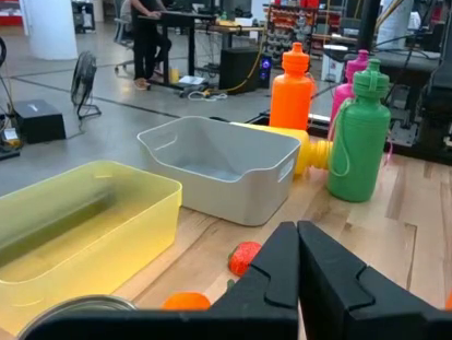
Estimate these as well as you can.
If I rotate the picture 270 degrees clockwise, is the gripper above or below the green plastic squeeze bottle near 363,121?
=> below
Would you need to add to the green plastic squeeze bottle near 363,121's x-coordinate to reach the centre's x?
=> no
